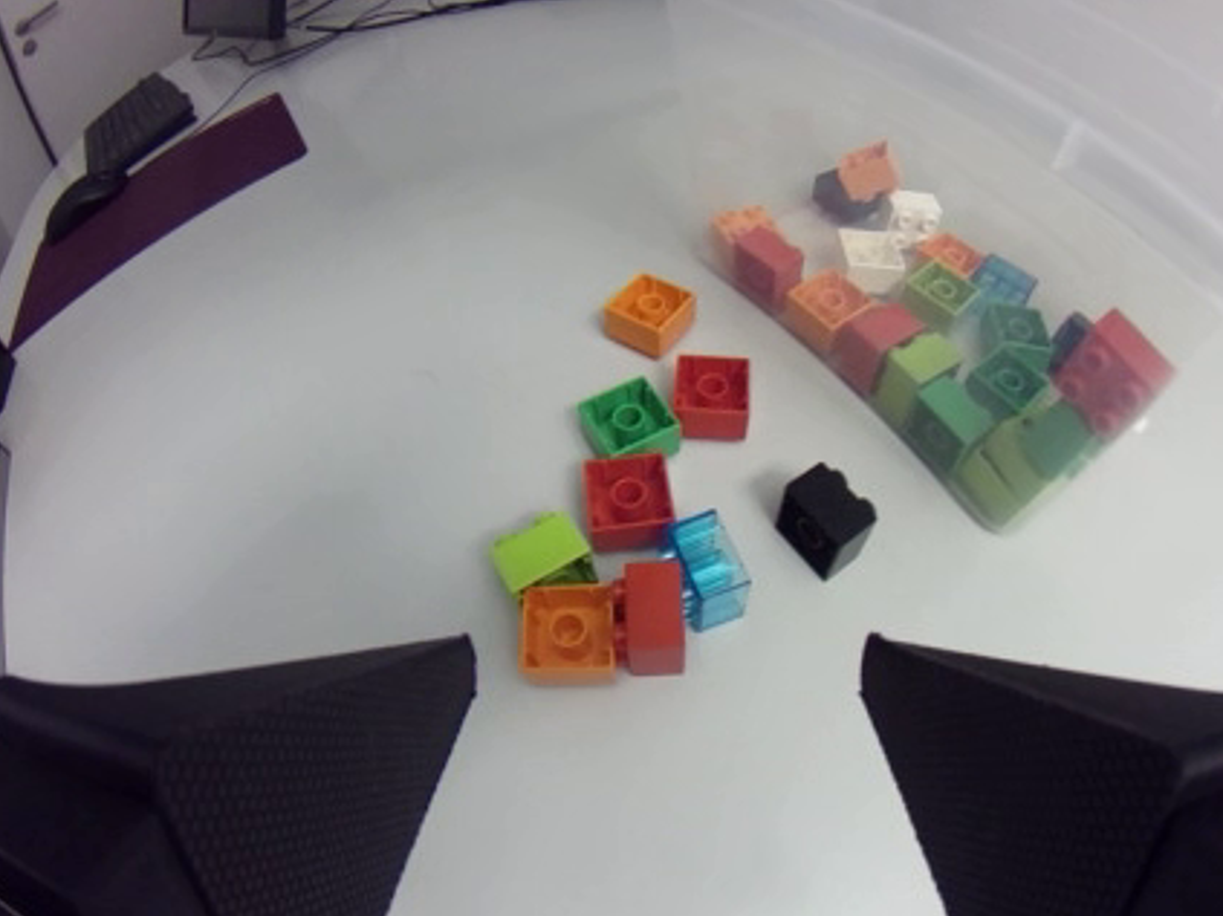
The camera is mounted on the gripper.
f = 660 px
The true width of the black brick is 3.6cm.
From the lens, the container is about 21.0cm away.
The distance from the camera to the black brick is 23.2cm.
